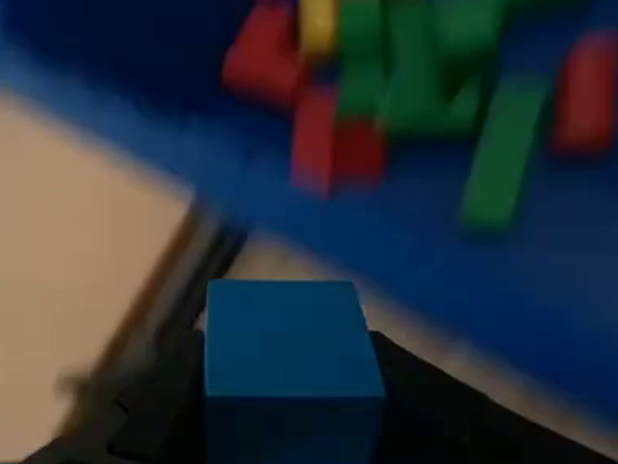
1. If you crop this photo a little at a time from the bottom edge, which of the green plastic block at (502, 153) or the long blue block at (294, 384) gets cut off first?
the long blue block
2. Moving from the green plastic block at (502, 153) to the long blue block at (294, 384), does the horizontal pixel coordinate increase?
no
3. By the rule that equal-sized things look smaller with distance, which of two equal-sized objects at these positions would seem largest, the green plastic block at (502, 153) or the long blue block at (294, 384)?
the long blue block
4. If the photo were flipped upside down, which of the green plastic block at (502, 153) or the long blue block at (294, 384) would end up nearer the top edge?
the long blue block
5. Which way, right or left, should the view swing so the shot moves off the long blue block at (294, 384) and onto the green plastic block at (502, 153)?
right
